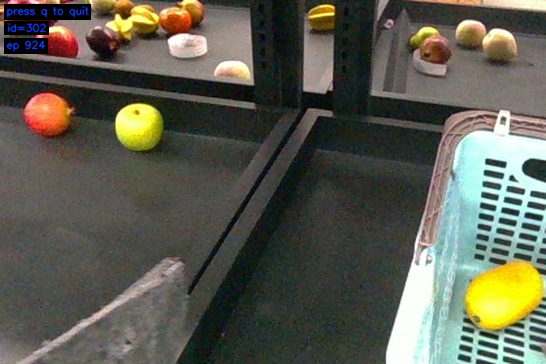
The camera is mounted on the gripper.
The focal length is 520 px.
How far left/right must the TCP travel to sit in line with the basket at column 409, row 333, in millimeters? right by 51 millimetres
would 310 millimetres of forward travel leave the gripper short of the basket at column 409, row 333 no
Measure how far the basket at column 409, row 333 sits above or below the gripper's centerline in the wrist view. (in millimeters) down by 214 millimetres
